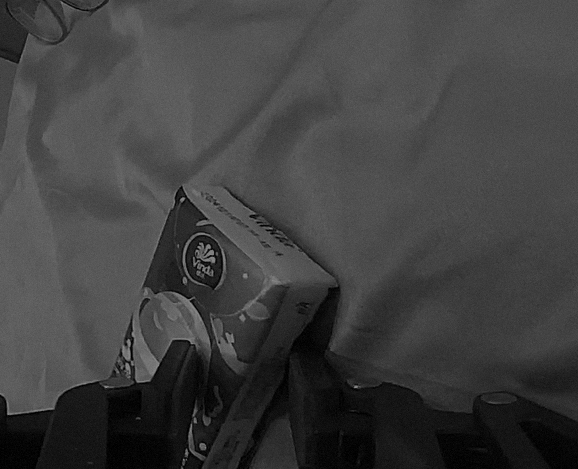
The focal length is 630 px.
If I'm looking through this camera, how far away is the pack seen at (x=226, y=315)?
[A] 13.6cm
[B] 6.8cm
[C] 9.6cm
A
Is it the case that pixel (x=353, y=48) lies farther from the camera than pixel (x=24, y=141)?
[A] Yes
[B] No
B
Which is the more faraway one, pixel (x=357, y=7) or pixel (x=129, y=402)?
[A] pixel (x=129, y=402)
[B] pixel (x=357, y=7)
B
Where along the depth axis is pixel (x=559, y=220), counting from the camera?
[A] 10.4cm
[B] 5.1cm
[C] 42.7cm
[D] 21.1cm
A
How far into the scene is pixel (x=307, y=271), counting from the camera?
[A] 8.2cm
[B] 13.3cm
B
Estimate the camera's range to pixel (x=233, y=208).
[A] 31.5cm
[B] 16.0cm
B
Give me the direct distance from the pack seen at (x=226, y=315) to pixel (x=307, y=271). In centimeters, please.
2.0cm
